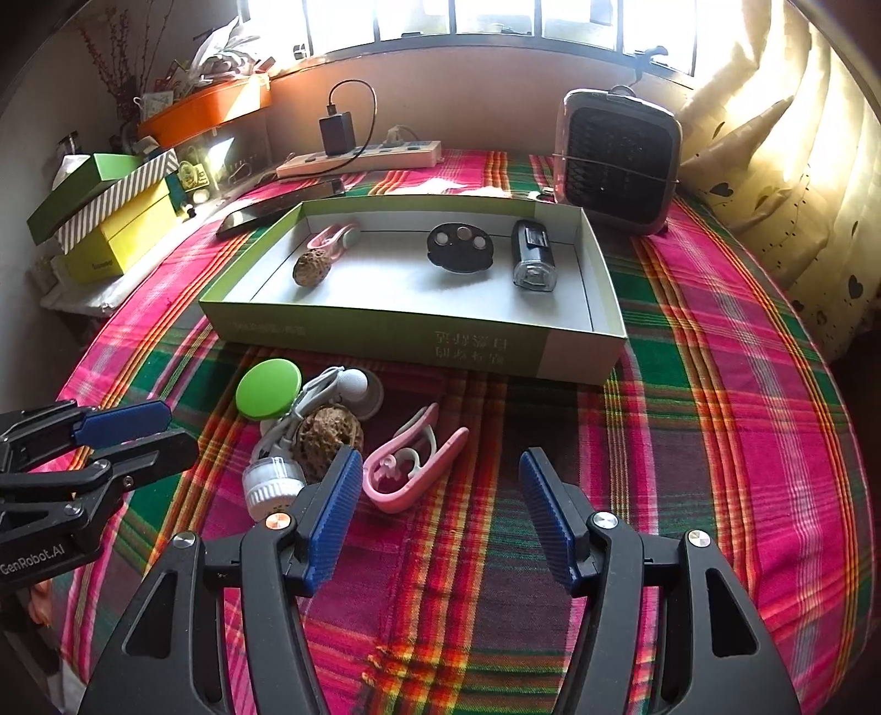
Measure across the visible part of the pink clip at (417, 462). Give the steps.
Actual size ≈ 2.4 cm
Edge pixels: (393, 438), (434, 480)
Size in pixels = √((434 - 393)² + (480 - 438)²) = 59 px
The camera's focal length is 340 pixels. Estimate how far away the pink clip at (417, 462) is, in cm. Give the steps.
Depth = focal length × actual size / size in pixels = 340 × 2.4 / 59 = 13.8 cm
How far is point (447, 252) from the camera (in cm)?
21.7
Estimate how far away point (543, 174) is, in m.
0.387
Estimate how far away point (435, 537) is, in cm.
12.1
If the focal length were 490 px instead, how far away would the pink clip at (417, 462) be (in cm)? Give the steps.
Depth = focal length × actual size / size in pixels = 490 × 2.4 / 59 = 19.9 cm
